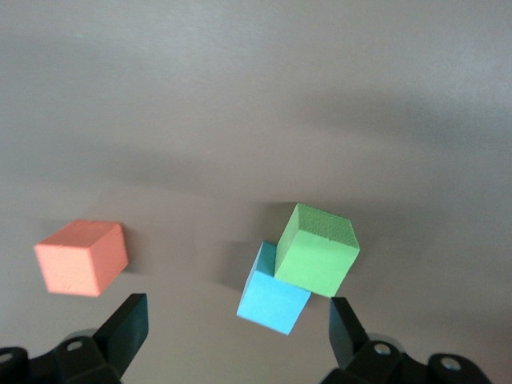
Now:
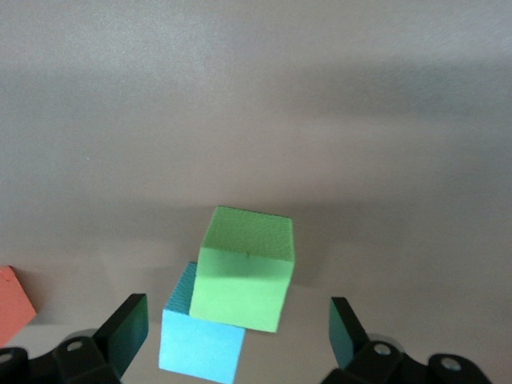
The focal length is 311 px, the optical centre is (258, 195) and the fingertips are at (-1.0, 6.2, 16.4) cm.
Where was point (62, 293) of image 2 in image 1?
[154, 249]
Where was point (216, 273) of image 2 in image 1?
[304, 249]
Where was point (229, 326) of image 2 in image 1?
[300, 289]
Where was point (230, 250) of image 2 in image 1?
[318, 235]
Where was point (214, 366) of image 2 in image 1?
[279, 318]
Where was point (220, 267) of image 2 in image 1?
[308, 245]
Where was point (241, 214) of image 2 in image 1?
[316, 211]
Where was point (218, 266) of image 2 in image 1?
[307, 244]
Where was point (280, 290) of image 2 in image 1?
[344, 268]
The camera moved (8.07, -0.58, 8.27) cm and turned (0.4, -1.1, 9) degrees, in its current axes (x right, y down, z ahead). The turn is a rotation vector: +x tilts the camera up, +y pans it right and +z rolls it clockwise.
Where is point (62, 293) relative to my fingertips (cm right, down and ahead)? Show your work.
In image 1: (154, 249)
Lens distortion: small
Corrected for the turn = (154, 249) rotated by (-0.4, 1.1, -9) degrees = (170, 266)
Disparity in x = 170 - 62 = 108 px
Pixels from centre = 170 - 258 = -88 px
Depth = (focal length × move right - pixels from centre × move ahead) / disparity = (311 × 8.07 - (-88) × 8.27) / 108 = (2509.77 - (-727.76)) / 108 = 3237.53 / 108 = 30.0 cm
Right of the camera ≈ -19.2 cm
Down from the camera ≈ 9.6 cm
Offset = (right, down, depth) - fingertips = (-19.2, 9.6, 30.0) - (-1.0, 6.2, 16.4) = (-18.2, 3.4, 13.6) cm
Between the fingers? no
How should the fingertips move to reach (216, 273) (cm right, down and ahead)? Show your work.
In image 1: (304, 249)
Lens distortion: small
Corrected for the turn = (304, 249) rotated by (-0.4, 1.1, -9) degrees = (318, 243)
Disparity in x = 318 - 216 = 102 px
Pixels from centre = 318 - 258 = 60 px
Depth = (focal length × move right - pixels from centre × move ahead) / disparity = (311 × 8.07 - 60 × 8.27) / 102 = (2509.77 - 496.2) / 102 = 2013.57 / 102 = 19.7 cm
Right of the camera = (x - centre x) × depth / focal length = (216 - 258) × 19.7 / 311 = -2.7 cm
Down from the camera = (y - centre y) × depth / focal length = (273 - 195) × 19.7 / 311 = 4.9 cm
Offset = (right, down, depth) - fingertips = (-2.7, 4.9, 19.7) - (-1.0, 6.2, 16.4) = (-1.7, -1.3, 3.3) cm
Between the fingers? no
